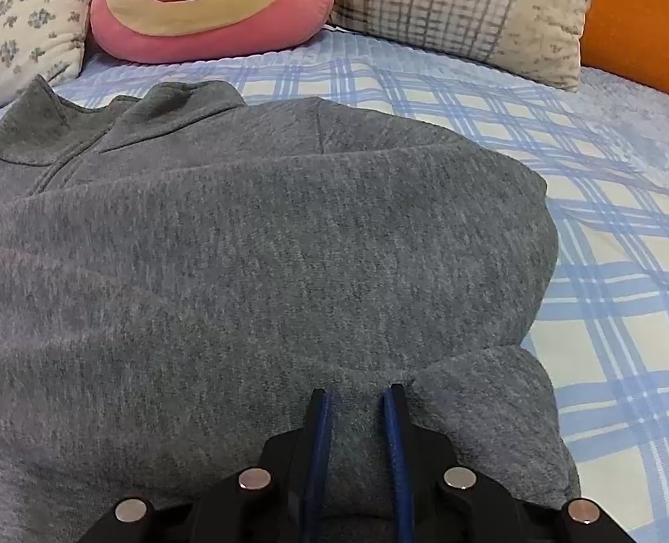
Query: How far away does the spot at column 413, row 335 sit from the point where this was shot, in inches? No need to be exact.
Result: The camera is 5 inches from the spot at column 413, row 335.
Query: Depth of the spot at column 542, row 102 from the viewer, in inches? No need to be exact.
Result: It's roughly 15 inches from the lens.
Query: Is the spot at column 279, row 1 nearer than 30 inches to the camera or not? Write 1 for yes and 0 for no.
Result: 1
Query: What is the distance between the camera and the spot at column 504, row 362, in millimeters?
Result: Maybe 112 millimeters.
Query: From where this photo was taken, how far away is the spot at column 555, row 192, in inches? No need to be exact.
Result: Approximately 8 inches.
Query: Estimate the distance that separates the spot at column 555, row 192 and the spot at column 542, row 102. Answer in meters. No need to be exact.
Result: Estimated: 0.26 meters.
